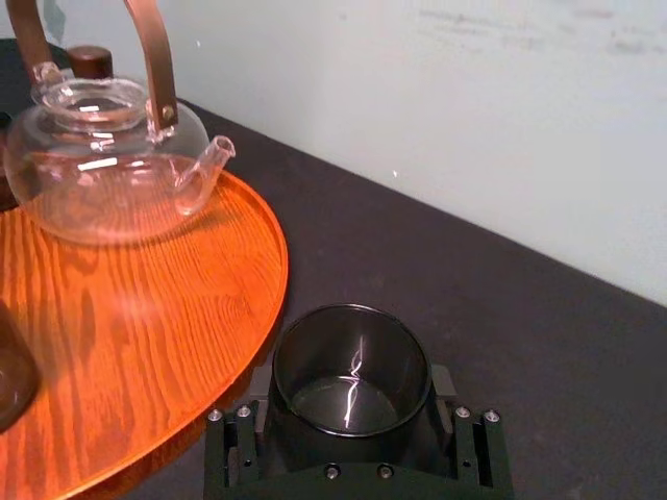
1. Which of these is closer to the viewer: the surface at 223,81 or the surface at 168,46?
Between the surface at 223,81 and the surface at 168,46, the one that comes first in depth is the surface at 168,46.
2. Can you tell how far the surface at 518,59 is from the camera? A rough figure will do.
The z-distance from the camera to the surface at 518,59 is 0.31 metres.
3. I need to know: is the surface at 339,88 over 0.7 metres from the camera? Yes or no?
No
